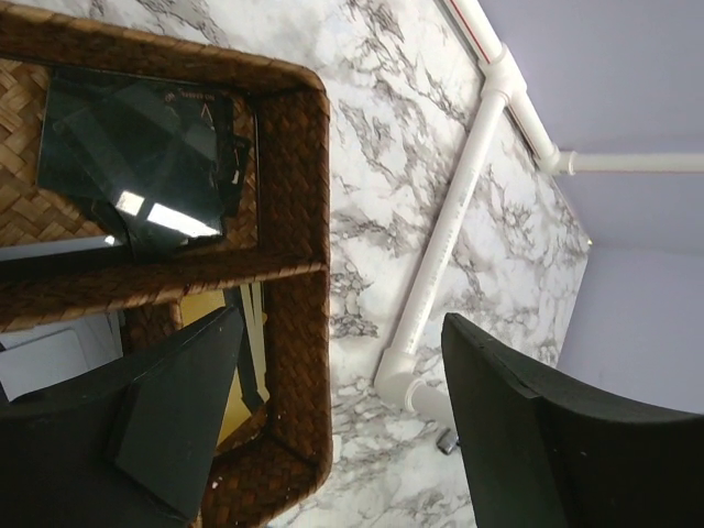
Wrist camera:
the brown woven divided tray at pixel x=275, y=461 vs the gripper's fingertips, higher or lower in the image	Lower.
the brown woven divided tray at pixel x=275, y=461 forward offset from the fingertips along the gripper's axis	1.0cm.
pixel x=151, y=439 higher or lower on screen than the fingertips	Lower.
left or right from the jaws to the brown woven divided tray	Left.
